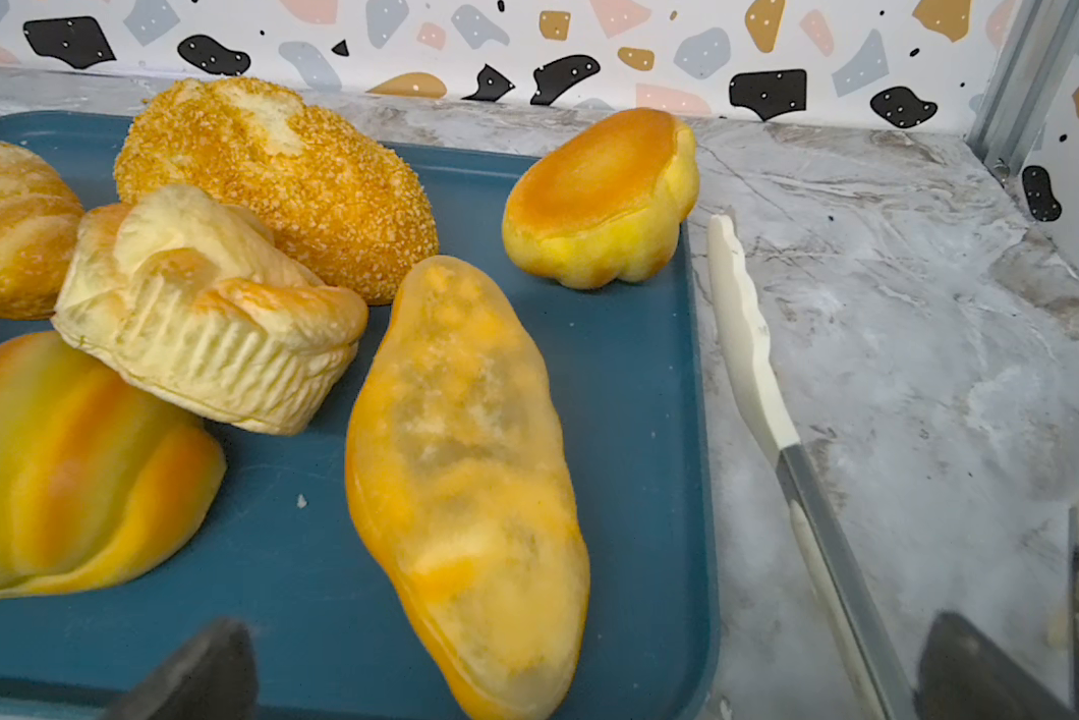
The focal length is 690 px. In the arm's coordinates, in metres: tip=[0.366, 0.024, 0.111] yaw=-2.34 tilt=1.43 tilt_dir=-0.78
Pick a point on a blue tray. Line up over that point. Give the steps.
Blue tray: pixel (279, 568)
Spot straight below the gripper: below the image
Gap right in the image: about -0.080 m
Gap up in the image: about 0.068 m
Image right, in the arm's axes = (cos(yaw), sin(yaw)) = (cos(-2.34), sin(-2.34)) = (-0.696, -0.718)
Image up, in the arm's axes = (-sin(yaw), cos(yaw)) = (0.718, -0.696)
Move = gap right * image right + gap up * image up = -0.080 * (-0.696, -0.718) + 0.068 * (0.718, -0.696) = (0.105, 0.010) m
New position = tip + move = (0.366, 0.024) + (0.105, 0.010) = (0.471, 0.034) m
Distance to move = sqrt(0.105^2 + 0.010^2) = 0.105 m
Lined up to begin with (within 0.02 m)? 0.105 >= 0.02, so no
